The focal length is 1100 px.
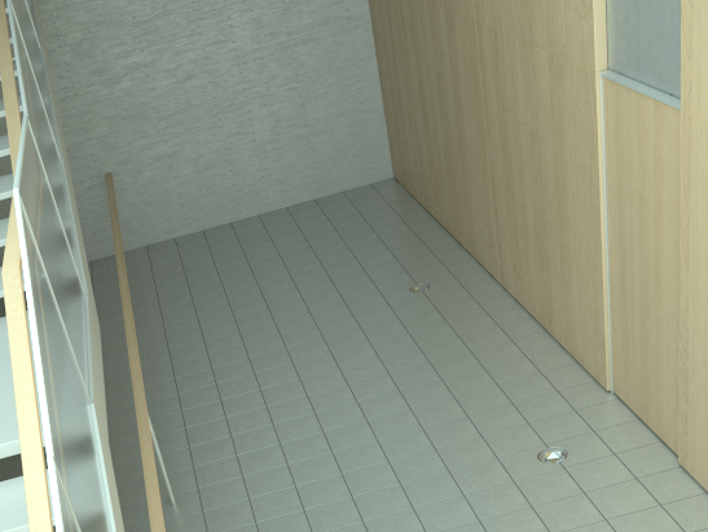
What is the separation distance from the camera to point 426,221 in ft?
38.2

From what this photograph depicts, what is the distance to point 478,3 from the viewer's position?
897 cm

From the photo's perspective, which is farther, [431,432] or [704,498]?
[431,432]

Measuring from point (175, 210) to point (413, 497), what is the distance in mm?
6595

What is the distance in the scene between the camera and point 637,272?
6.98 meters

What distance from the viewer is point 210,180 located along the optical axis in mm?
12731

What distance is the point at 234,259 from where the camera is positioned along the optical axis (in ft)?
38.5

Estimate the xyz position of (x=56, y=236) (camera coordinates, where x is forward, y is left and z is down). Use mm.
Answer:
(5886, 1539, -159)

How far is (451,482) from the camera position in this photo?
23.0ft

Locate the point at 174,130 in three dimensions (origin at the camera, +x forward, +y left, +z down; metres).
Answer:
(12.49, 1.92, -1.38)

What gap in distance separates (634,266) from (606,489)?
1334 mm

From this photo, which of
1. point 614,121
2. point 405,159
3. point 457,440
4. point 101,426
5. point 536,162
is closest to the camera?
point 101,426

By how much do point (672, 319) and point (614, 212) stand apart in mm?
869

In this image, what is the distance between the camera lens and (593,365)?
25.9ft

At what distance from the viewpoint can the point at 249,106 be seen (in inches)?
496

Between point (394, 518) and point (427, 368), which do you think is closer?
point (394, 518)

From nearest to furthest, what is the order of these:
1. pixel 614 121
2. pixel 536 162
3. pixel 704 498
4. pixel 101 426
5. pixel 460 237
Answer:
pixel 101 426, pixel 704 498, pixel 614 121, pixel 536 162, pixel 460 237

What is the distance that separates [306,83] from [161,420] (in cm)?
513

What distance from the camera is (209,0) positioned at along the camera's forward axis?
40.1ft

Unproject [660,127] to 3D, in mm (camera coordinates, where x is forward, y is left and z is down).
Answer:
(6380, -1579, -657)

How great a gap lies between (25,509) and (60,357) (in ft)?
2.49

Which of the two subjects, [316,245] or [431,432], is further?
[316,245]

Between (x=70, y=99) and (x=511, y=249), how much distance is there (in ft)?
17.4
